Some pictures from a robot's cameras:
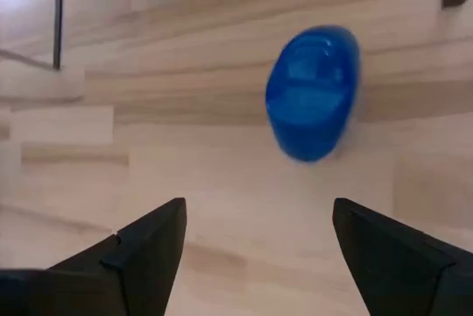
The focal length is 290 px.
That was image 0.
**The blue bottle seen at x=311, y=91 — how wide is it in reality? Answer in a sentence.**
Width-wise, the blue bottle seen at x=311, y=91 comes in at 42 millimeters.

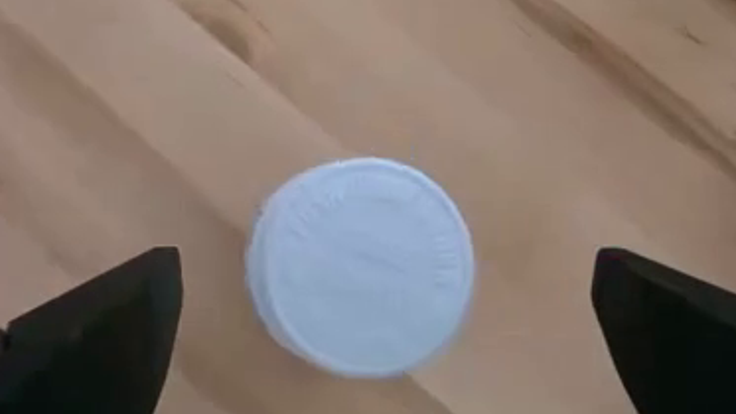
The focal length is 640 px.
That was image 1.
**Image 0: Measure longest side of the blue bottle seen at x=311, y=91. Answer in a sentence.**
The true length of the blue bottle seen at x=311, y=91, not its pixel size, is 65 millimeters.

